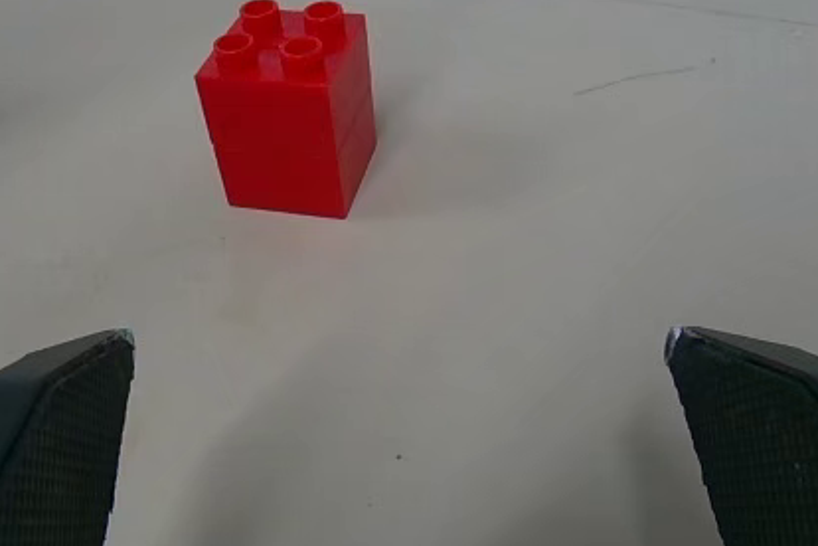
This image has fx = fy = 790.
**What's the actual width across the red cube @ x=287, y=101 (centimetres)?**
3.9 cm

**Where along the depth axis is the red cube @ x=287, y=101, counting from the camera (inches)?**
6.3 in

